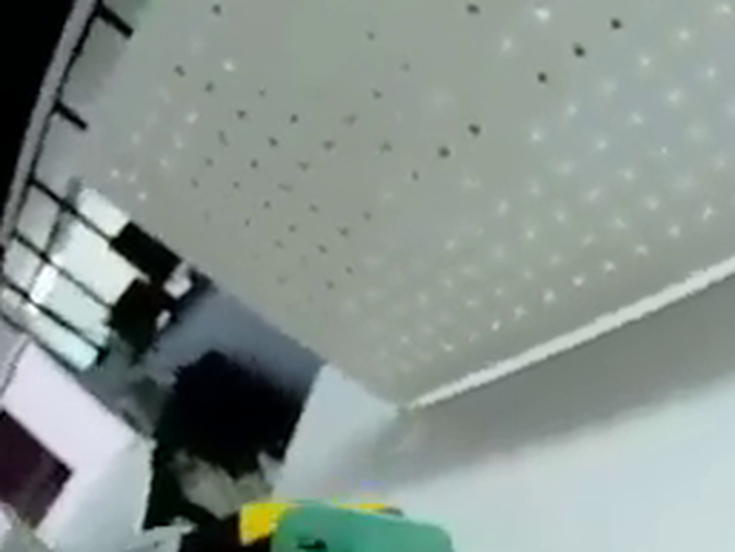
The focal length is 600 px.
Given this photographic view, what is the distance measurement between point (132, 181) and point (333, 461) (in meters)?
0.348

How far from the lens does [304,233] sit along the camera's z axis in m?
0.433

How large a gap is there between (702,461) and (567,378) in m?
0.141

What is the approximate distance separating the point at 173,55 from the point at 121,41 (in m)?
4.051

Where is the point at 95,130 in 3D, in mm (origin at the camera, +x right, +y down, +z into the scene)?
(-203, -111, 416)

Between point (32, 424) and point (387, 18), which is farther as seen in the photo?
point (32, 424)

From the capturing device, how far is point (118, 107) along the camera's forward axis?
39.3 cm

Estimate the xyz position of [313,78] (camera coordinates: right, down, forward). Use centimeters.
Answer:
(-3.1, -11.5, 33.8)

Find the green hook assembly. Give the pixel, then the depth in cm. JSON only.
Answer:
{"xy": [358, 547], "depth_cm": 12.5}

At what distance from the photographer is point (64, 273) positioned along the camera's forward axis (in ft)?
16.673

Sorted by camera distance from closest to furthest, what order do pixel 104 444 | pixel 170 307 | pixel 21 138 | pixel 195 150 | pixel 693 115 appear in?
1. pixel 693 115
2. pixel 195 150
3. pixel 104 444
4. pixel 170 307
5. pixel 21 138

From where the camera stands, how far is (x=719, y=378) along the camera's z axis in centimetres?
30.2

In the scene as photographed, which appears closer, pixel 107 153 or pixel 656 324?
pixel 656 324

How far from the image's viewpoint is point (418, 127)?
1.126 ft

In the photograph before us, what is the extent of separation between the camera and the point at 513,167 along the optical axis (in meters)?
0.343

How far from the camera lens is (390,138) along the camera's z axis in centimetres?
35.5

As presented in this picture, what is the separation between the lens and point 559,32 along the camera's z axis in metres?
0.277

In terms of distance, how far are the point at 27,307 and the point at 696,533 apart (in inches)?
249.16
